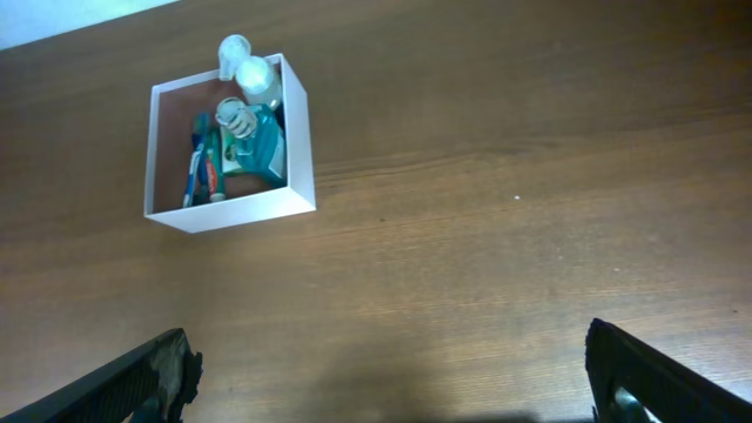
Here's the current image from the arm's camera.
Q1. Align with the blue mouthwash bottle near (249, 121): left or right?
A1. Left, as far as I can tell.

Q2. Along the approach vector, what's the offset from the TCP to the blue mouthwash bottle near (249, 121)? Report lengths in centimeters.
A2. 32.0 cm ahead.

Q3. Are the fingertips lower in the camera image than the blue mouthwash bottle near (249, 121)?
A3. Yes.

